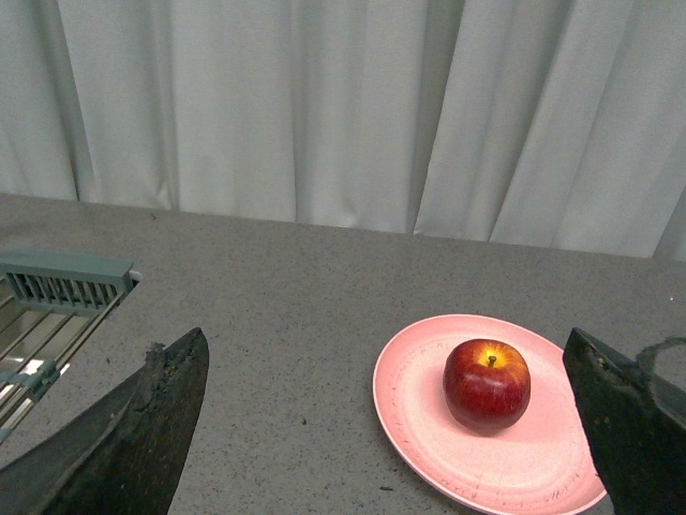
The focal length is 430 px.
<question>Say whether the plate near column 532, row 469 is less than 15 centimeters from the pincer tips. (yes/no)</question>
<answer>no</answer>
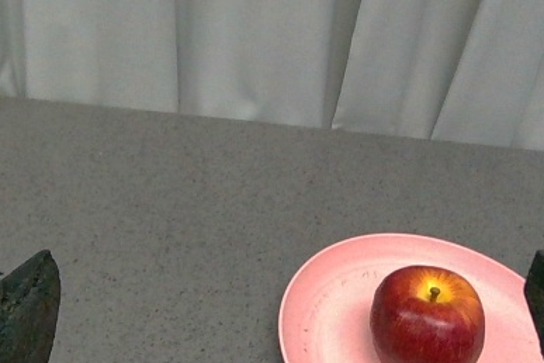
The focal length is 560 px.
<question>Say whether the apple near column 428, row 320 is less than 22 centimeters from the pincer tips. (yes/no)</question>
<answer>no</answer>
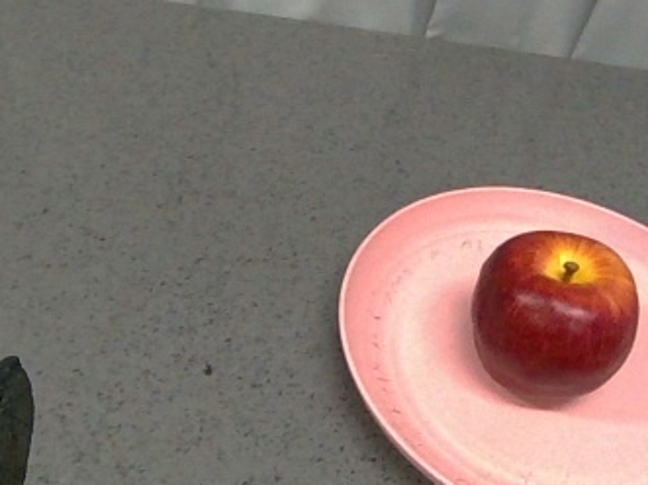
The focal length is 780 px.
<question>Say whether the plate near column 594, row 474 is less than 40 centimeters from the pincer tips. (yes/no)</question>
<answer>yes</answer>
